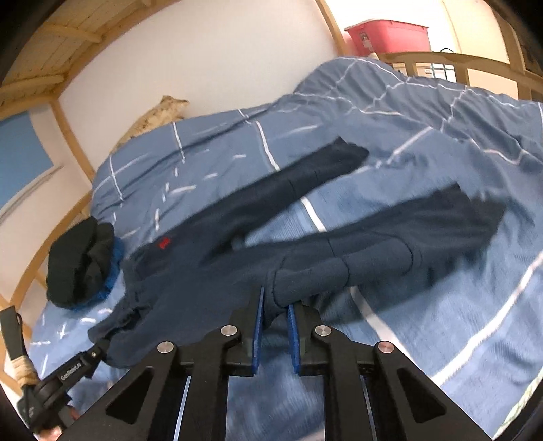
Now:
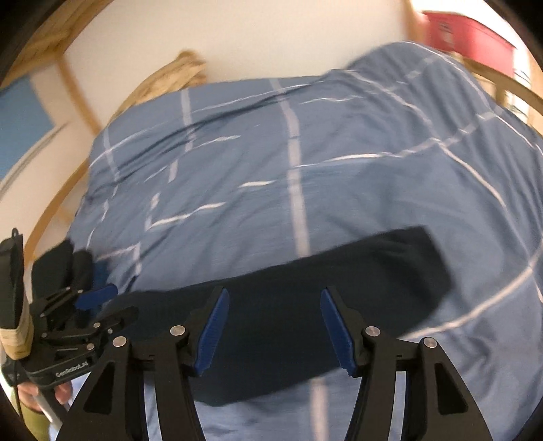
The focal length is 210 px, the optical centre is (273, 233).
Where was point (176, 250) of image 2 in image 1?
[190, 203]
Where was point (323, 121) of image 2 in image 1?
[279, 121]
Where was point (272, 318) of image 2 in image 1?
[266, 186]
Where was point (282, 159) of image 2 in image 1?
[256, 142]
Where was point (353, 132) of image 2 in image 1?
[299, 120]
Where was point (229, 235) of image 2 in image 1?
[229, 180]
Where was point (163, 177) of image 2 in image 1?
[168, 179]
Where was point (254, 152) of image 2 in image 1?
[236, 144]
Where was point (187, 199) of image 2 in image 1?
[194, 177]
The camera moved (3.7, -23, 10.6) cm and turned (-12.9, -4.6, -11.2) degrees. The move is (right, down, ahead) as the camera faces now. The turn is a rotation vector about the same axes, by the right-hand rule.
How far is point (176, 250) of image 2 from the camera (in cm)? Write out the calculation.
In image 1: (190, 203)
Lens distortion: too large to triangulate
Depth ≈ 33.0 cm
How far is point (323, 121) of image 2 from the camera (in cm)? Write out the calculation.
In image 1: (279, 121)
Lens distortion: too large to triangulate
Depth ≈ 40.5 cm
